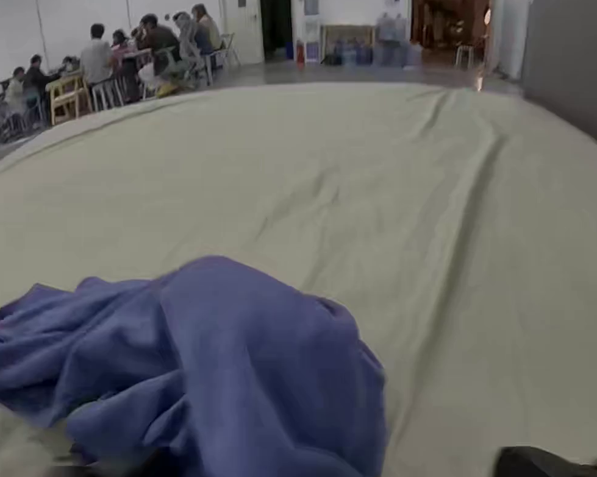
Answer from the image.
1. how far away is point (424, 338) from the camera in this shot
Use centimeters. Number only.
22.3
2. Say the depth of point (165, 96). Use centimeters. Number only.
443.5
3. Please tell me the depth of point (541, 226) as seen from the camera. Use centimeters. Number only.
33.2
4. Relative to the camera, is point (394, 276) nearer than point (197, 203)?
yes
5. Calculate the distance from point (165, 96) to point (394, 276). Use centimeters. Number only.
502.0
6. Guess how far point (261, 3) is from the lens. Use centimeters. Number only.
588.8
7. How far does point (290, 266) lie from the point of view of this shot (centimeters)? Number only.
30.3
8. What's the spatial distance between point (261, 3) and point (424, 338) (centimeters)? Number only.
742.5
